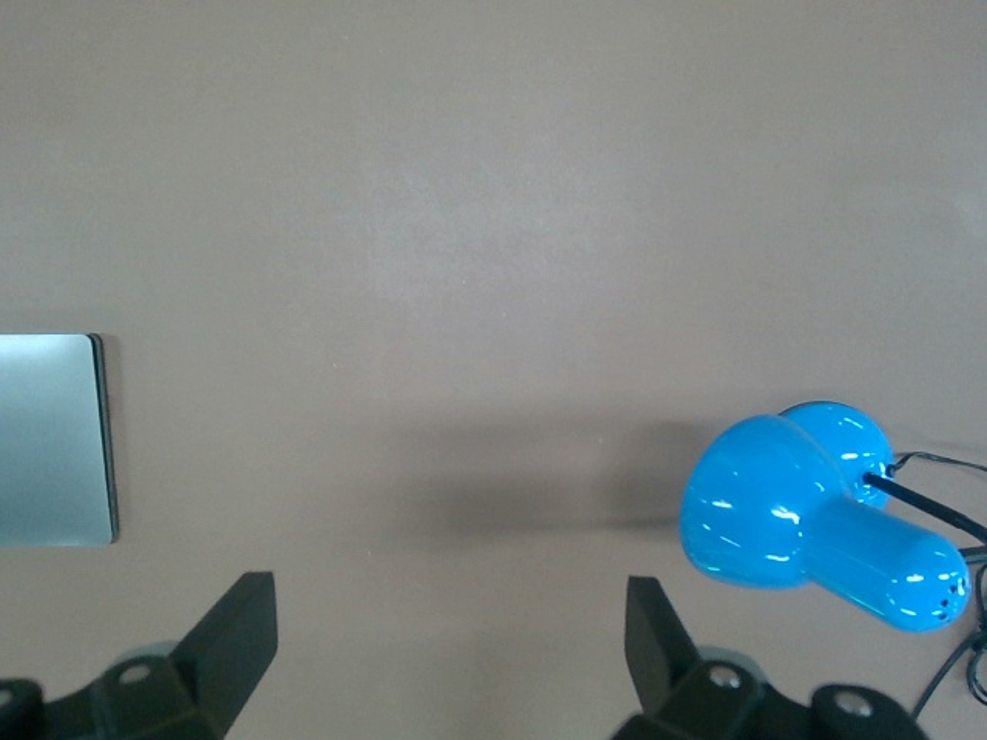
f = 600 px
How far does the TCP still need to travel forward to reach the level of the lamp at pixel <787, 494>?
7.0 inches
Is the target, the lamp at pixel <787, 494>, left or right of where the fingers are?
right
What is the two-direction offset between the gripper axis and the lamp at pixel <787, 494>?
7.2 inches to the right, then 1.3 inches down
